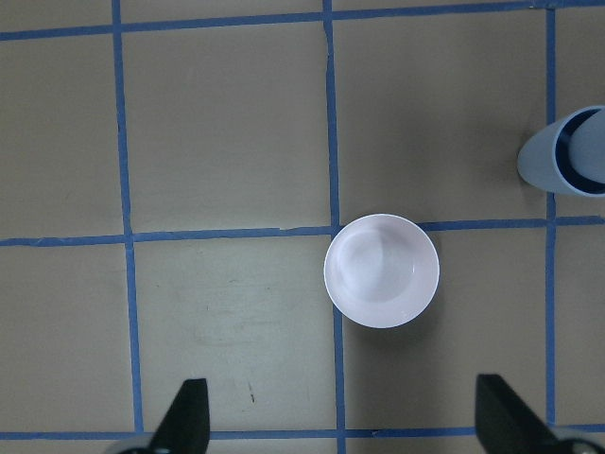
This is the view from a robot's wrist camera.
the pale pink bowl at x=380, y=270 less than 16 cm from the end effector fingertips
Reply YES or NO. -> NO
